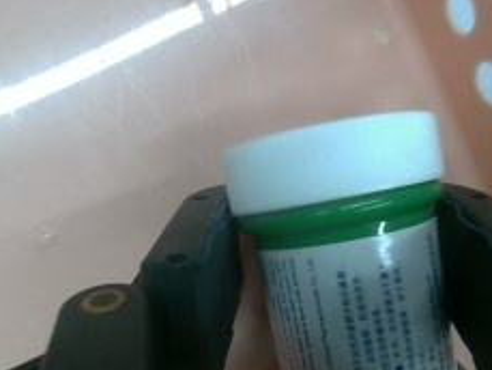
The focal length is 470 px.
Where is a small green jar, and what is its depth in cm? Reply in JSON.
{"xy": [331, 181], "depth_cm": 7.8}
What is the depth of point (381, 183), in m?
0.078
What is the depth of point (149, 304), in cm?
7.1
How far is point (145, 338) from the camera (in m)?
0.063
